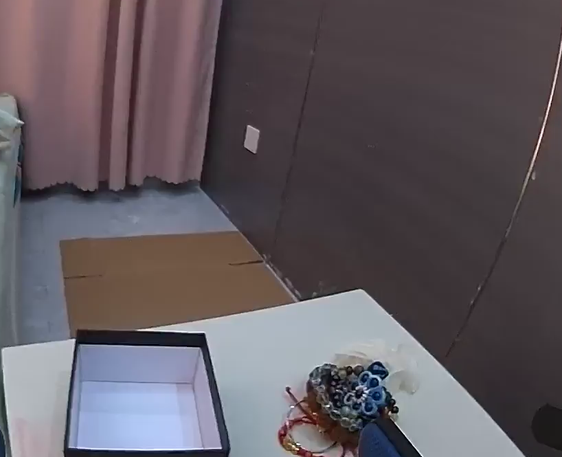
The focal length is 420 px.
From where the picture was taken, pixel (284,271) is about 134.9 cm away.
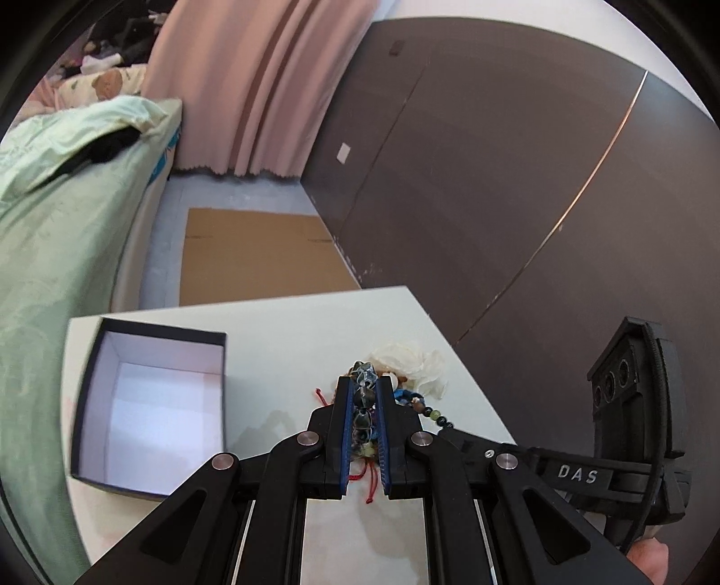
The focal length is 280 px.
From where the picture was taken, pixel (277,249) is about 105.0 cm away.
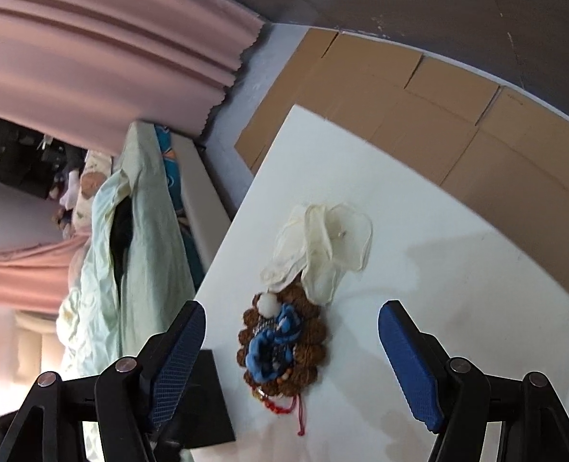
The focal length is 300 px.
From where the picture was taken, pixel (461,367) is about 6.7 cm away.
